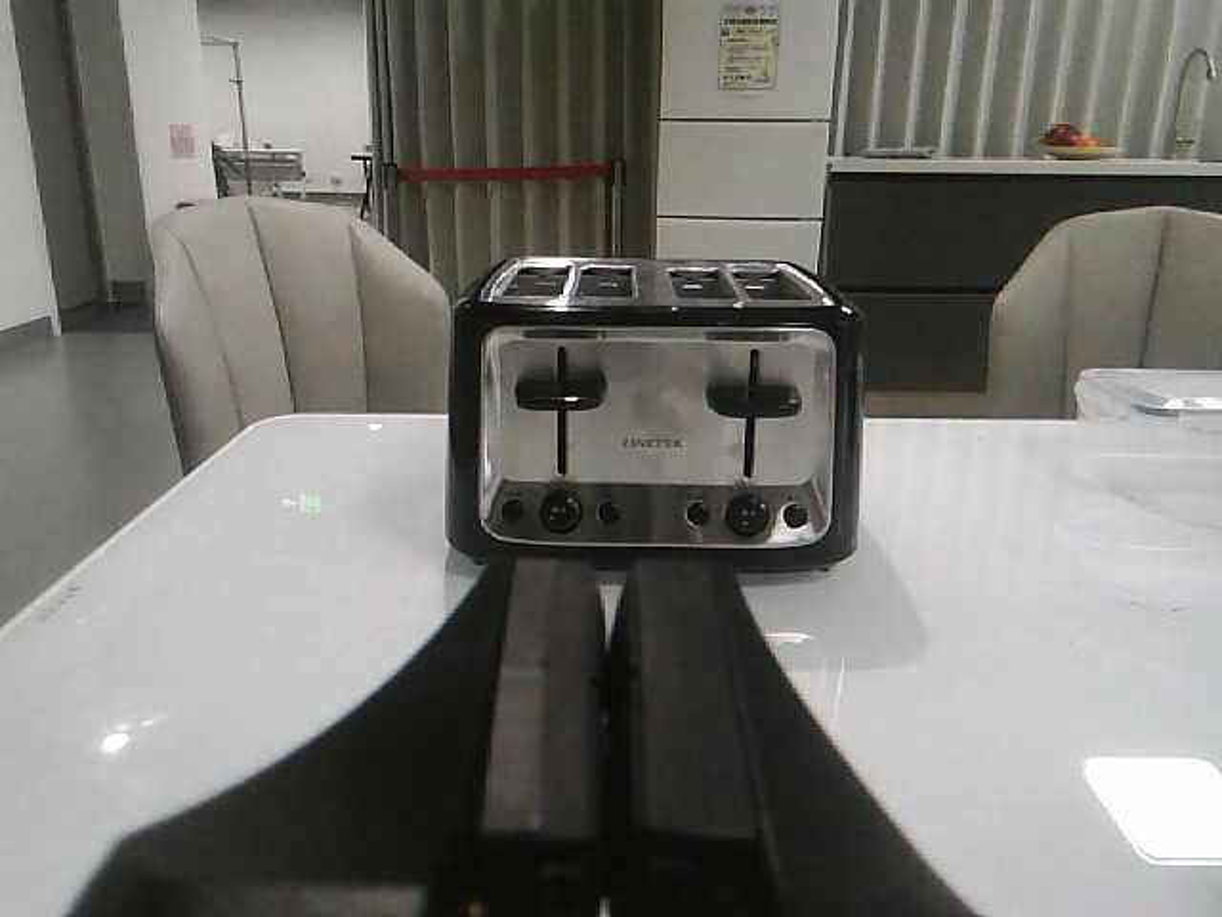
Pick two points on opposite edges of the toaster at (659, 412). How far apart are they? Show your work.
Physical size: about 24.9 cm
Edge pixels: (448, 408), (859, 417)
Apparent size = sqrt((859 - 448)^2 + (417 - 408)^2) = 411 px
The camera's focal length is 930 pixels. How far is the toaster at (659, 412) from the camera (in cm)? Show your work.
Depth = focal length * physical size / apparent size = 930 * 24.9 / 411 = 56.3 cm
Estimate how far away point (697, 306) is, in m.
0.56
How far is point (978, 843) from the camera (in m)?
0.38
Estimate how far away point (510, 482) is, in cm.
58.1
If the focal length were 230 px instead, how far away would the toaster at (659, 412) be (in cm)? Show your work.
Depth = focal length * physical size / apparent size = 230 * 24.9 / 411 = 13.9 cm
